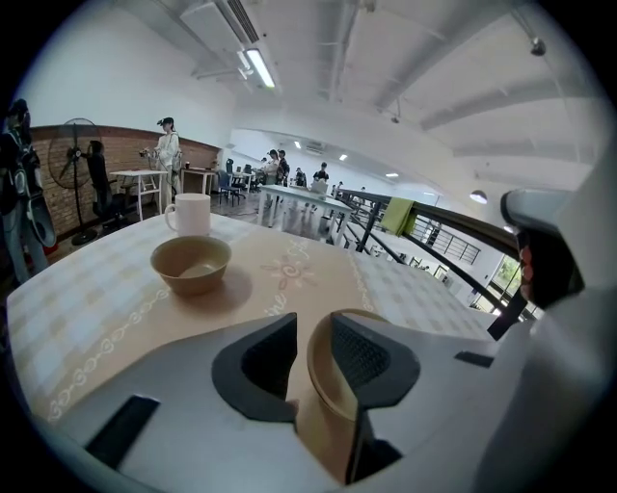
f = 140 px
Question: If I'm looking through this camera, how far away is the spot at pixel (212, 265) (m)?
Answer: The spot at pixel (212, 265) is at a depth of 0.217 m.

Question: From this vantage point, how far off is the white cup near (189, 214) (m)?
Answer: The range from the camera to the white cup near (189, 214) is 0.251 m.

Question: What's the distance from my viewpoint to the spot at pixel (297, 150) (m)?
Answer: Along the camera's viewing axis, the spot at pixel (297, 150) is 5.759 m out.

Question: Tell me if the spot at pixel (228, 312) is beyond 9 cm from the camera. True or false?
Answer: true

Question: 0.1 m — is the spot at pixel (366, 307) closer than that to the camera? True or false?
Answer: false

